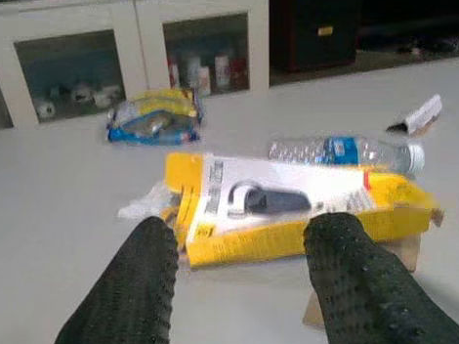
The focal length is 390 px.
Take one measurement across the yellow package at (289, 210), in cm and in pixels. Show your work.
Real size ≈ 19.8 cm
Opposite edges: (178, 210), (439, 210)
Size in pixels = 439 − 178 = 261 px
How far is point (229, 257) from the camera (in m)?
0.29
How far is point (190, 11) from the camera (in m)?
0.98
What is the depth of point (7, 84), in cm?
93.7
